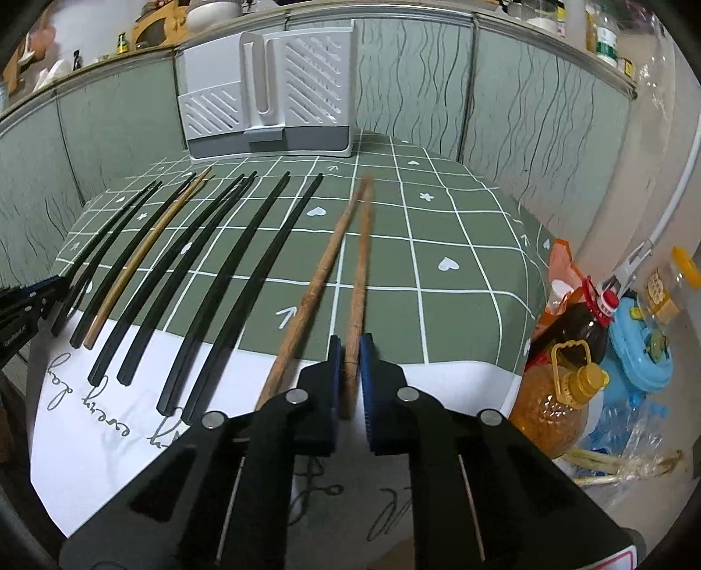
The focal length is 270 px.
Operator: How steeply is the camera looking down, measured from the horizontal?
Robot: Around 46 deg
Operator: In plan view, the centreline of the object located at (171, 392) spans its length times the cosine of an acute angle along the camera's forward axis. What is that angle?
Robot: Around 12 deg
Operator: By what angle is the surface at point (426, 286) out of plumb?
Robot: Around 90 deg
